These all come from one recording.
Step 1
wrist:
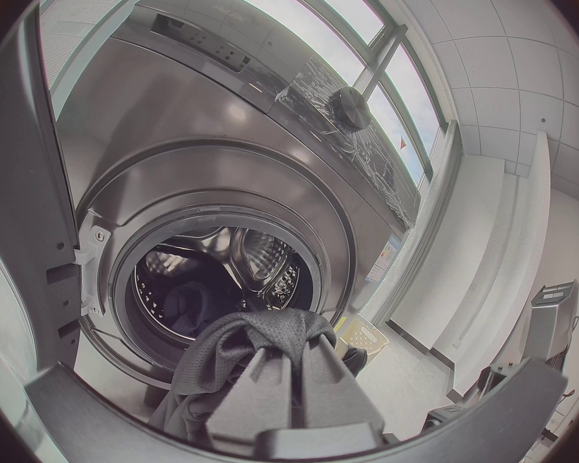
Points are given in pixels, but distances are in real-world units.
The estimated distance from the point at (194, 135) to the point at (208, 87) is 4.8 cm.
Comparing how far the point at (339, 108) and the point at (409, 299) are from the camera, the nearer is the point at (339, 108).
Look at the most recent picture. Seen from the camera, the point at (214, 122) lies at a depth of 13.5 cm.
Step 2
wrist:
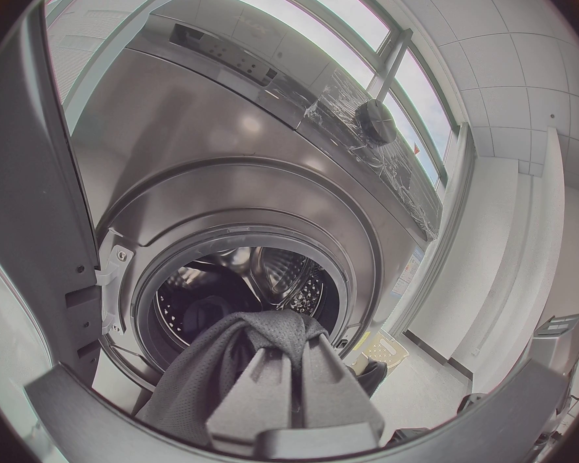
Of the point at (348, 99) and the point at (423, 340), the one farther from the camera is the point at (423, 340).
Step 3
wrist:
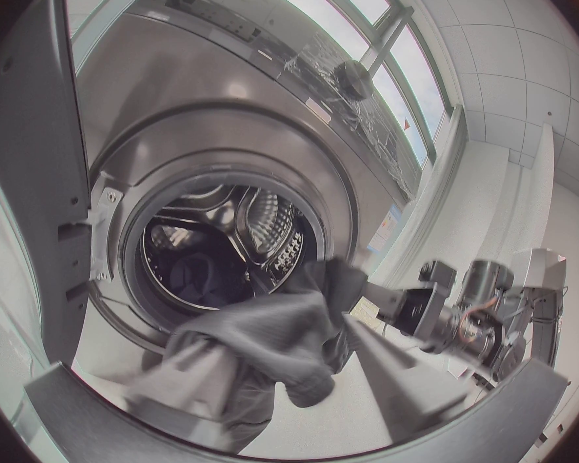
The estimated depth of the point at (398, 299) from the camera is 14.3 cm.
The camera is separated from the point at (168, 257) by 44.8 cm.
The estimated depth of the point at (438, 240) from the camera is 173.3 cm.
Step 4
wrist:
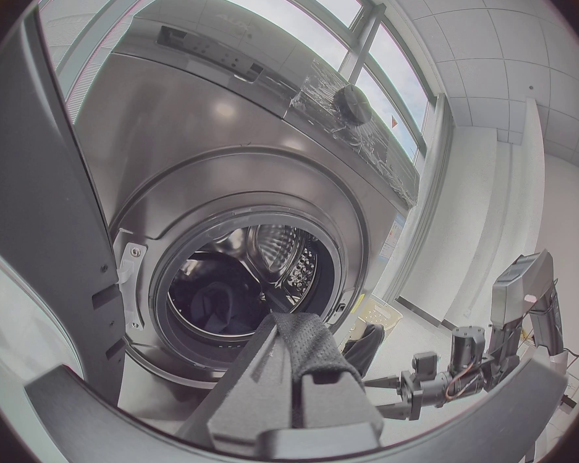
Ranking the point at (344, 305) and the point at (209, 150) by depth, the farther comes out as the point at (344, 305).
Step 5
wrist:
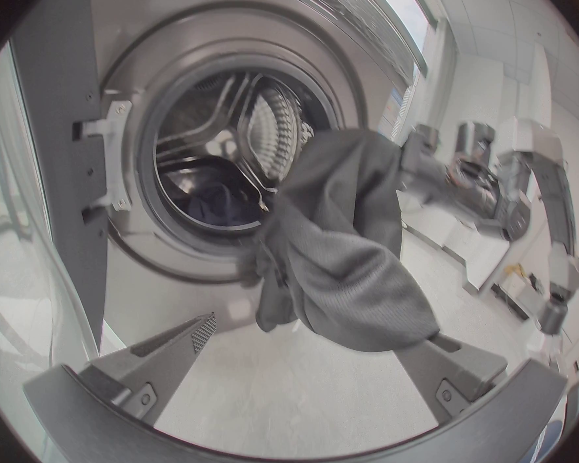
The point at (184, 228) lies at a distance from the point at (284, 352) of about 37.5 cm.
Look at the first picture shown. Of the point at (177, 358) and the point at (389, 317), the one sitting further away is the point at (389, 317).
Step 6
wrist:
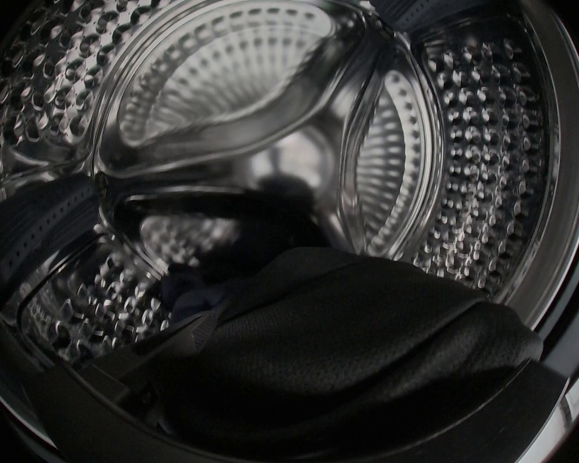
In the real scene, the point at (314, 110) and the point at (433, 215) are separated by 25.0 cm, point to point.
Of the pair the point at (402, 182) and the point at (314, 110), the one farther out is the point at (402, 182).
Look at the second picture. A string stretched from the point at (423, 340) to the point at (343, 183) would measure 250.6 cm.
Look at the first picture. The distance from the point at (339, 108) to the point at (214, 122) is 13.7 cm.
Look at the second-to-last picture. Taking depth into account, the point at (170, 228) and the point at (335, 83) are 33.3 cm apart.
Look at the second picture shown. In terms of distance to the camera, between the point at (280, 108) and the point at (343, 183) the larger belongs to the point at (343, 183).
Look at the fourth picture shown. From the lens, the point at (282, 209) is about 21.3 cm away.
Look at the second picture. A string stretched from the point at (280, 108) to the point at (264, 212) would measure 10.5 cm.
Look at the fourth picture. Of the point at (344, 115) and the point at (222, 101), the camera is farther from the point at (344, 115).
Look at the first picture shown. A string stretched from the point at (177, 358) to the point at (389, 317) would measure 245.3 cm.
